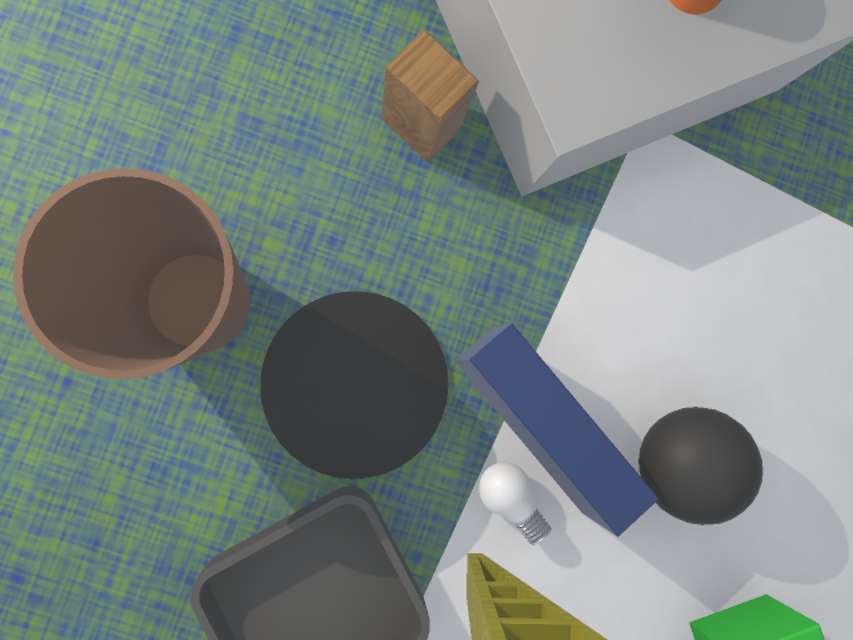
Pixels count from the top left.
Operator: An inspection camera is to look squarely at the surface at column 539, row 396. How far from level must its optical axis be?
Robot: 90°.
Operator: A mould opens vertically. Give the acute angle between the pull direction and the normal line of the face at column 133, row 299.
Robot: 84°.
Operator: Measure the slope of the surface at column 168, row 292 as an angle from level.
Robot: 0°.
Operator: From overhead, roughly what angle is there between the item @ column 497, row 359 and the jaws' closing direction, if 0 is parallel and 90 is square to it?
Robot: 49°.
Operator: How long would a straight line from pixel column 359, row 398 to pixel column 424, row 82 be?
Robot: 15.6 cm.
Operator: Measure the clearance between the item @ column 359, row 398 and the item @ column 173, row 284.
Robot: 1.6 cm.
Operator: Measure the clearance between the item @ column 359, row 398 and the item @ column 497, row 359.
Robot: 0.5 cm.
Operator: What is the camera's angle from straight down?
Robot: 7°.
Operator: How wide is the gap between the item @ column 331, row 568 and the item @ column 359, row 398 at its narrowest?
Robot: 0.4 cm.
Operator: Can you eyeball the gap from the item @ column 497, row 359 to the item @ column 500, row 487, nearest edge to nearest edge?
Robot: 1.0 cm.
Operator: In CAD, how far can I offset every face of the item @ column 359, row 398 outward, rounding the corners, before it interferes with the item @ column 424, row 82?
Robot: 7.5 cm.
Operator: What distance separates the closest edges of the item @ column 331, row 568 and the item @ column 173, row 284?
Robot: 8.8 cm.
